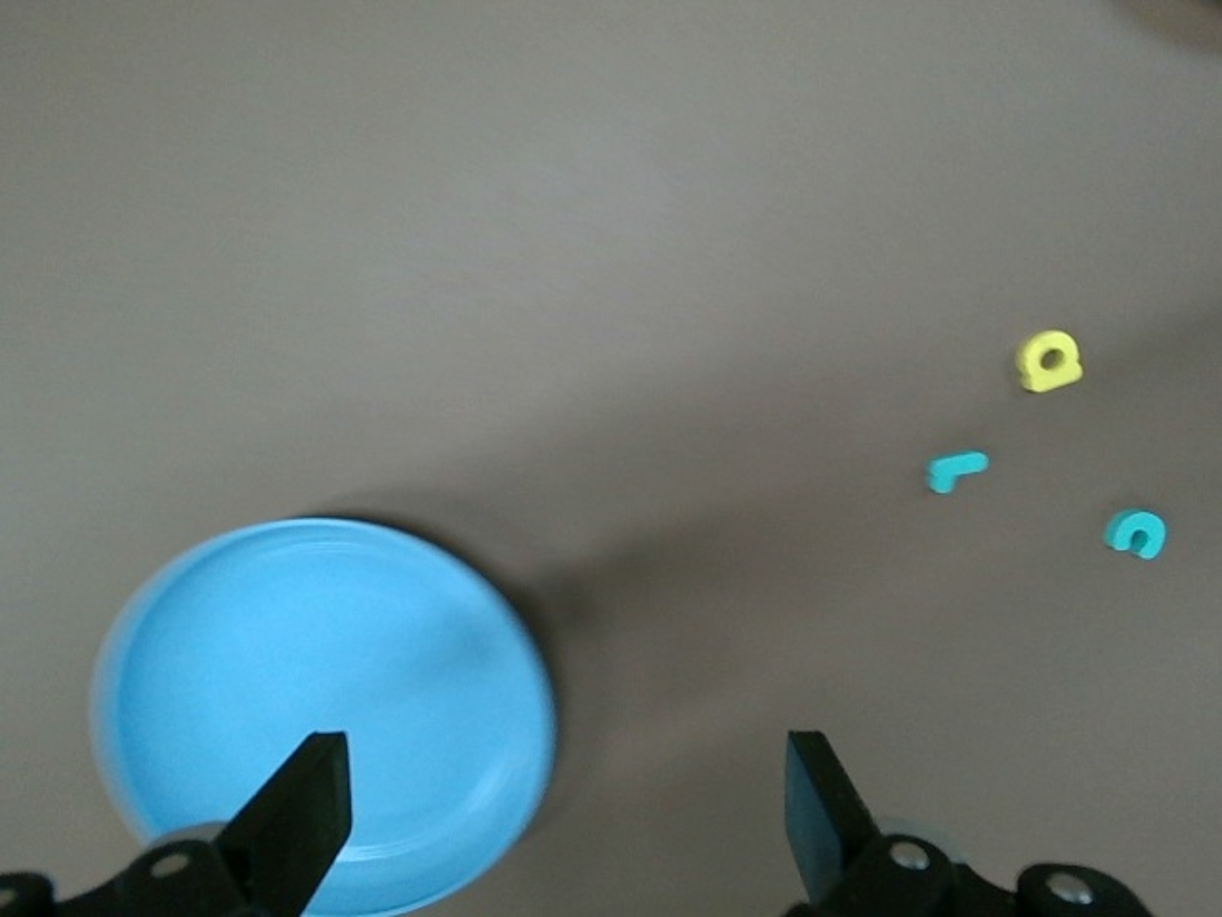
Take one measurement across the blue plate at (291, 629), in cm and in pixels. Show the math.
Actual size ~ 19.9 cm
Edges: (122, 615), (536, 802)
Size in pixels = sqrt((536 - 122)**2 + (802 - 615)**2) = 454 px
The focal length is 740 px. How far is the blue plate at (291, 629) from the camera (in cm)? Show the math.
Depth = focal length * actual size / size in pixels = 740 * 19.9 / 454 = 32.4 cm
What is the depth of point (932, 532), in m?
0.351
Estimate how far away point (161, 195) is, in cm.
30.9
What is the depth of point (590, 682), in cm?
35.7
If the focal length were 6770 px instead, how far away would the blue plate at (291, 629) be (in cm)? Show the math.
Depth = focal length * actual size / size in pixels = 6770 * 19.9 / 454 = 296.7 cm
